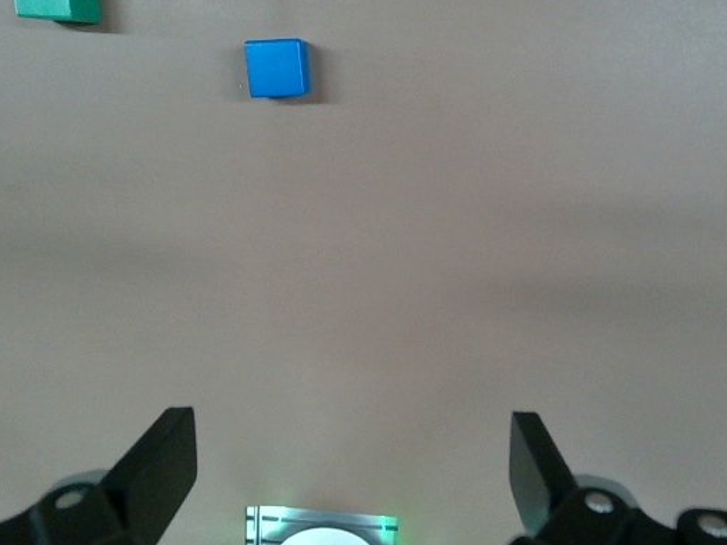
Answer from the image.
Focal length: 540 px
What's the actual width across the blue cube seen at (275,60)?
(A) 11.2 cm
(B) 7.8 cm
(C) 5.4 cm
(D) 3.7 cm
C
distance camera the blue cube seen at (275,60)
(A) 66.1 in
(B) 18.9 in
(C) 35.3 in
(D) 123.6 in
B
